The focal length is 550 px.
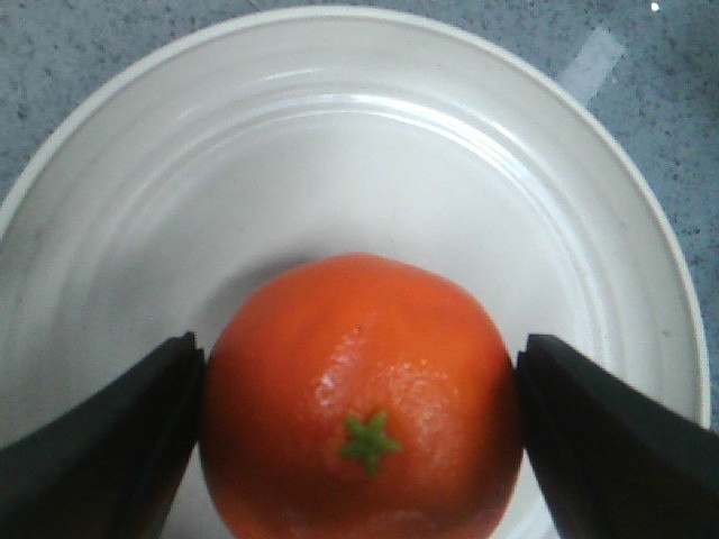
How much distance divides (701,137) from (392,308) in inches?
7.07

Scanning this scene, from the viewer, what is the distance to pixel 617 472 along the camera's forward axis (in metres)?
0.078

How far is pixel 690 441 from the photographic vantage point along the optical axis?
7.1 cm

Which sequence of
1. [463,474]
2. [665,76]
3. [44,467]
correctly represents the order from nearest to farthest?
[44,467]
[463,474]
[665,76]

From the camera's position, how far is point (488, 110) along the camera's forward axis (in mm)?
175

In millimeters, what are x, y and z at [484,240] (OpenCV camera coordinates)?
(41, -1, 180)

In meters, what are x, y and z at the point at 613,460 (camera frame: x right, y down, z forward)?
(0.036, 0.030, 0.078)

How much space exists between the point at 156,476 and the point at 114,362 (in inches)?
2.62

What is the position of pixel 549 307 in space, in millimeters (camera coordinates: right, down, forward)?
(62, 20, 180)

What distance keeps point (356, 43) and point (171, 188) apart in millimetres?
68

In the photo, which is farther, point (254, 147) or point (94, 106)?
point (254, 147)

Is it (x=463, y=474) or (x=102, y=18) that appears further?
(x=102, y=18)

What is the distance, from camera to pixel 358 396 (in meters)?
0.091

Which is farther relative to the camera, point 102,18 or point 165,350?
point 102,18

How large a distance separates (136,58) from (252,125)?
4.2 cm

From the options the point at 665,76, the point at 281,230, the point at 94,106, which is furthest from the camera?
the point at 665,76

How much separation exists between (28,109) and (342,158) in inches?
3.58

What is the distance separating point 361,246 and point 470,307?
0.212 ft

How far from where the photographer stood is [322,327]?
0.317 feet

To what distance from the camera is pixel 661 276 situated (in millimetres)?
172

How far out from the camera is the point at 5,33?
0.162 meters

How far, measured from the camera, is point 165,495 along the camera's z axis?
9.4 cm

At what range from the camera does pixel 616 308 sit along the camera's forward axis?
17.9cm
